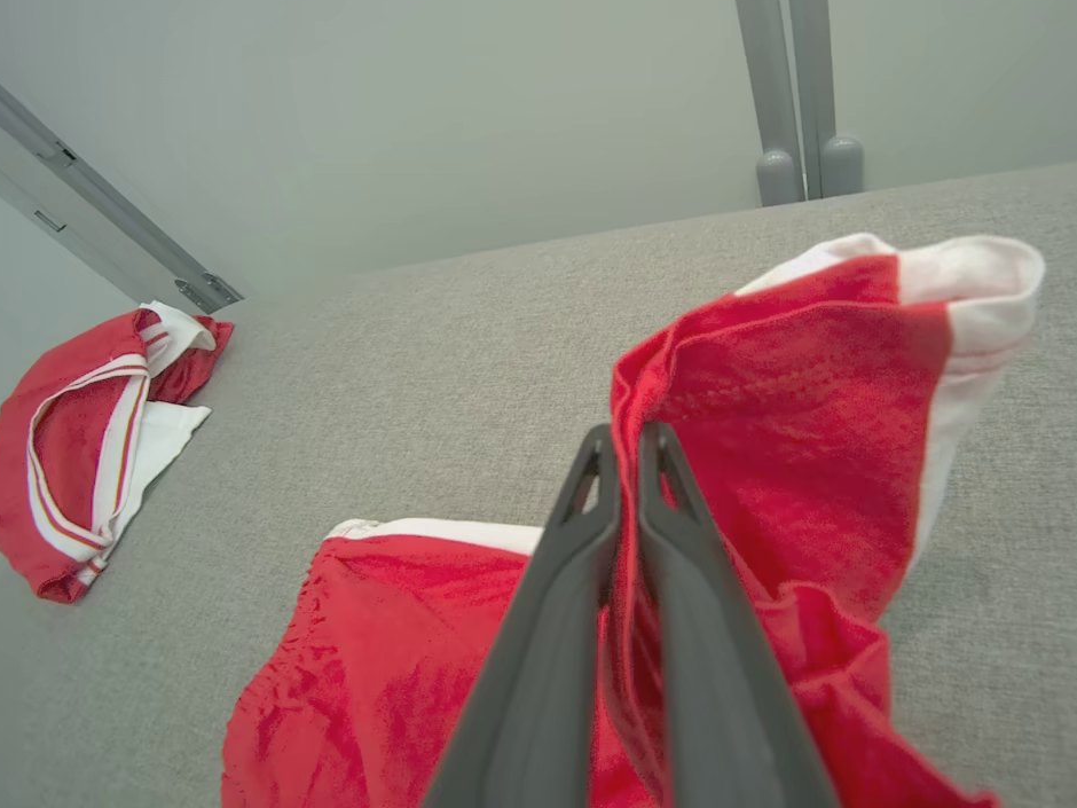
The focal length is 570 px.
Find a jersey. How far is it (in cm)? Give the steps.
Position in the image: (80, 442)
Opposite edges: (5, 557), (173, 308)
Size in the image = sqrt((173 - 5)^2 + (557 - 308)^2) = 300 px
Real size ≈ 20.5 cm
Depth = focal length * real size / size in the image = 570 * 20.5 / 300 = 39.0 cm
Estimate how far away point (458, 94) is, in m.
0.615
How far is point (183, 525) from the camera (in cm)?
34.8
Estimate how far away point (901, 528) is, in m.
0.122
